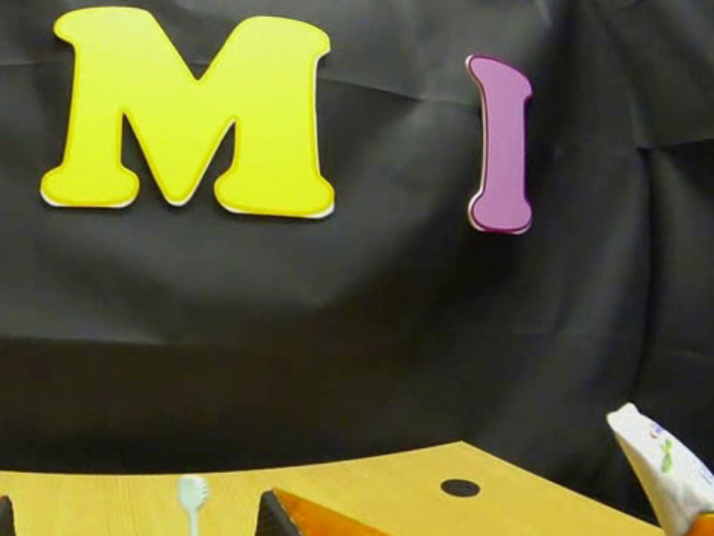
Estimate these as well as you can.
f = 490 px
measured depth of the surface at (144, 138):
18.3 inches
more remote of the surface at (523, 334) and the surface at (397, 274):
the surface at (523, 334)
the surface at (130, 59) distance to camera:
18.1 inches
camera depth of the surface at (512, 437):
29.6 inches
